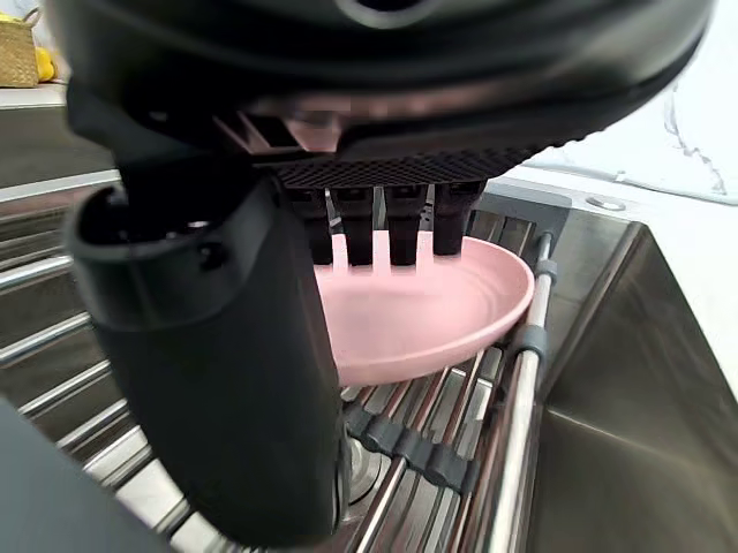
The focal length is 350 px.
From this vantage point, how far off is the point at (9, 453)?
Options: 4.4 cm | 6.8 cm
6.8 cm

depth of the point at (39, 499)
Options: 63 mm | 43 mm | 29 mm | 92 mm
63 mm

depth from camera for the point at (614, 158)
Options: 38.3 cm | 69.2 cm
38.3 cm

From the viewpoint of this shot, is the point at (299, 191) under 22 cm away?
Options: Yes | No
Yes

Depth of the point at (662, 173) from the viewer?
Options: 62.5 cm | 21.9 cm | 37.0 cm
37.0 cm

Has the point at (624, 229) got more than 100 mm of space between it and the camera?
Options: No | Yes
Yes

